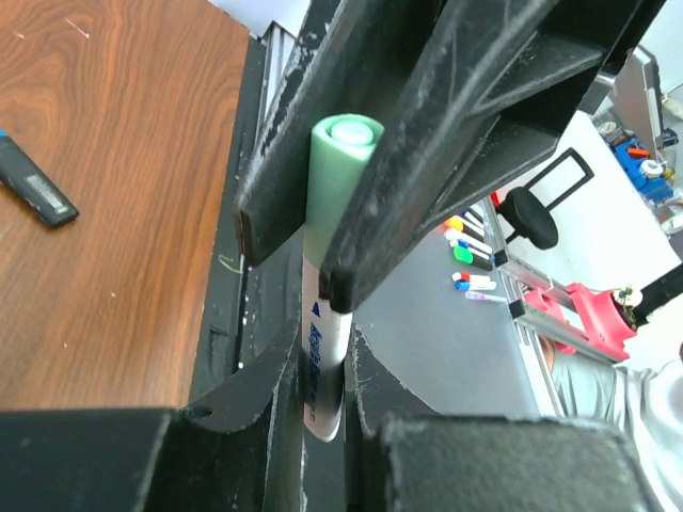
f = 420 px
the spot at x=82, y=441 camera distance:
3 cm
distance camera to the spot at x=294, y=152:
7 cm
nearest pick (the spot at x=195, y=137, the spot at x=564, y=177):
the spot at x=195, y=137
